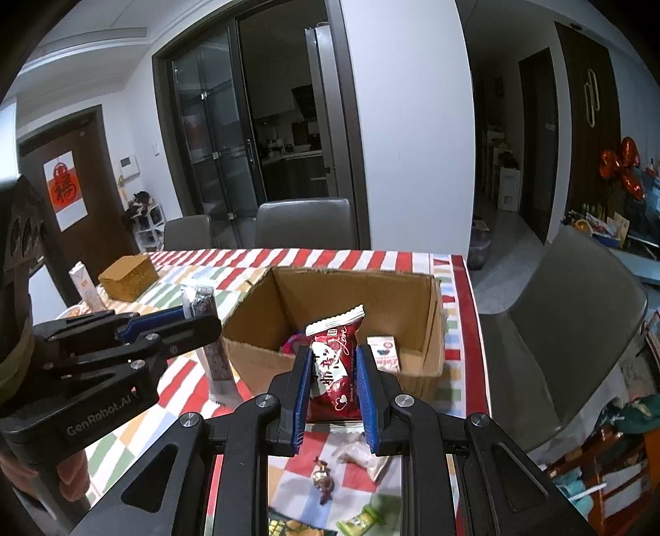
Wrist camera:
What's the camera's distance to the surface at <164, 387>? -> 367 millimeters
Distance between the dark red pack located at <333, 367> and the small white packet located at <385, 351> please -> 251 millimeters
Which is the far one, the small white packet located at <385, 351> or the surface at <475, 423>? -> The small white packet located at <385, 351>
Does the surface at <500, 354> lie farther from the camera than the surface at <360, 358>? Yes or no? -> Yes
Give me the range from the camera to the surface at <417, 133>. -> 1056 millimeters
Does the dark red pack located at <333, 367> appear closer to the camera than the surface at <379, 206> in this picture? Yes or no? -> Yes
